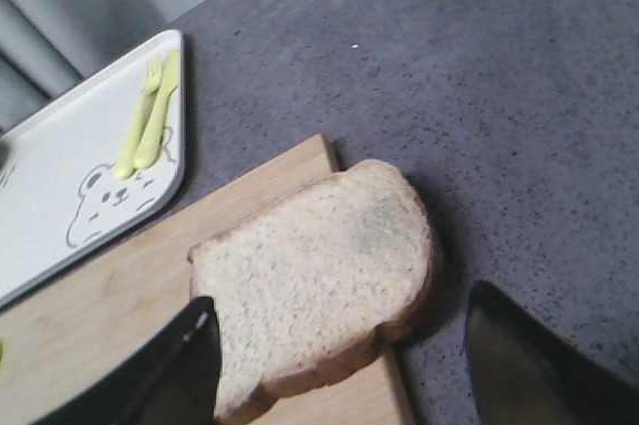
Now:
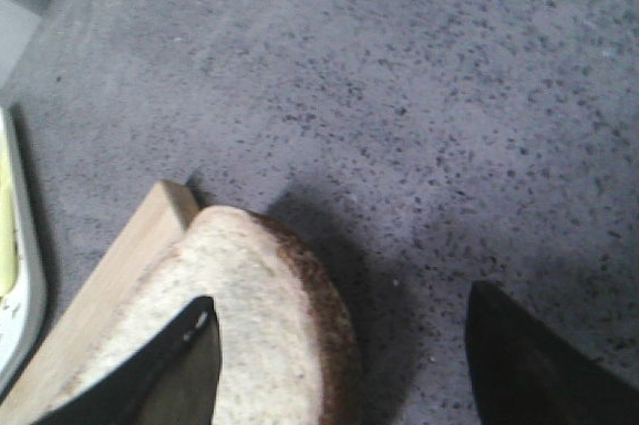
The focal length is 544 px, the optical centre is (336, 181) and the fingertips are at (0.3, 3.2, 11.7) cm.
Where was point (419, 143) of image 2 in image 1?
[519, 175]
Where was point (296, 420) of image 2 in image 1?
[400, 290]
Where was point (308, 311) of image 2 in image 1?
[426, 235]
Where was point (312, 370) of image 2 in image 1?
[420, 267]
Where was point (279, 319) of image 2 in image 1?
[405, 235]
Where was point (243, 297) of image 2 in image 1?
[381, 217]
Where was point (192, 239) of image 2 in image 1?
[352, 174]
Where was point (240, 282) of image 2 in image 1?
[381, 208]
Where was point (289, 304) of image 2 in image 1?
[414, 229]
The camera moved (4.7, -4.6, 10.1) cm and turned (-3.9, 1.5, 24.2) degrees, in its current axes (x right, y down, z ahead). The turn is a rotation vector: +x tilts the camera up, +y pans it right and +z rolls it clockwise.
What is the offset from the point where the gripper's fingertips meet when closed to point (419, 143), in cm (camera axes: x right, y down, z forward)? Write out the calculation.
Match in image 1: (519, 175)
Lens distortion: small
With the camera's turn undone = (519, 175) rotated by (3.9, -1.5, -24.2) degrees = (479, 68)
Parallax in y = 68 - 143 = -75 px
Pixels from centre = 68 - 181 = -113 px
Depth = (focal length × move down - pixels from centre × move ahead) / parallax = (544 × (-4.6) - (-113) × 10.1) / (-75) = (-2502.4 - (-1141.3)) / (-75) = -1361.1 / (-75) = 18.1 cm
Right of the camera = (x - centre x) × depth / focal length = (419 - 336) × 18.1 / 544 = 2.8 cm
Down from the camera = (y - centre y) × depth / focal length = (143 - 181) × 18.1 / 544 = -1.3 cm
Offset = (right, down, depth) - fingertips = (2.8, -1.3, 18.1) - (0.3, 3.2, 11.7) = (2.5, -4.5, 6.4) cm
If I closed now, would that point be between the fingertips? no
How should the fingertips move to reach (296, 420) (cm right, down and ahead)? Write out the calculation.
Match in image 1: (400, 290)
Lens distortion: small
With the camera's turn undone = (400, 290) rotated by (3.9, -1.5, -24.2) degrees = (416, 220)
Parallax in y = 220 - 420 = -200 px
Pixels from centre = 220 - 181 = 39 px
Depth = (focal length × move down - pixels from centre × move ahead) / parallax = (544 × (-4.6) - 39 × 10.1) / (-200) = (-2502.4 - 393.9) / (-200) = -2896.3 / (-200) = 14.5 cm
Right of the camera = (x - centre x) × depth / focal length = (296 - 336) × 14.5 / 544 = -1.1 cm
Down from the camera = (y - centre y) × depth / focal length = (420 - 181) × 14.5 / 544 = 6.4 cm
Offset = (right, down, depth) - fingertips = (-1.1, 6.4, 14.5) - (0.3, 3.2, 11.7) = (-1.4, 3.2, 2.8) cm
If I closed now, would that point be between the fingertips? no
